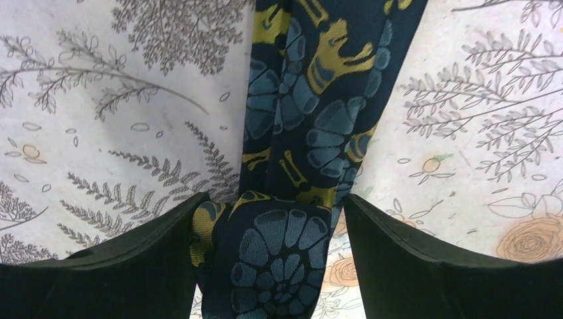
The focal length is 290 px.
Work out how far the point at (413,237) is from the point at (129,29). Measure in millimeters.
Around 131 millimeters, point to point.
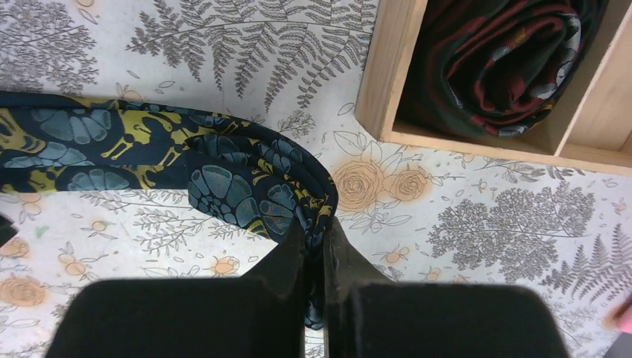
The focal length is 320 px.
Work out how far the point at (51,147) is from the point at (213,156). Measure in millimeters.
Around 94 millimeters, point to point.
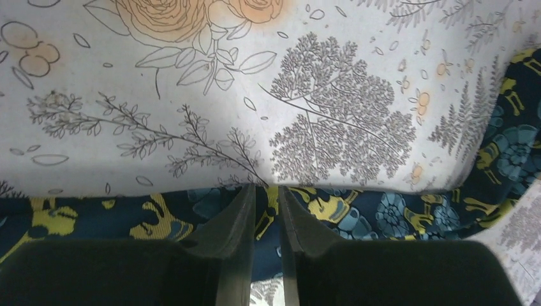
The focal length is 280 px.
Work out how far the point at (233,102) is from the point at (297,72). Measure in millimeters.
Around 38 millimeters, point to point.
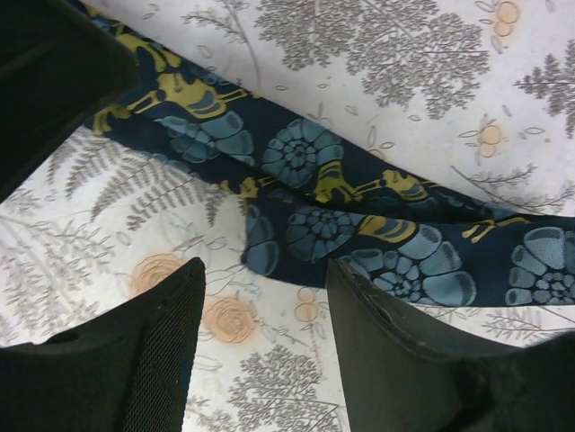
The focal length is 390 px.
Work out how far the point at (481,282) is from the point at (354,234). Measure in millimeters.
Around 55 millimeters, point to point.
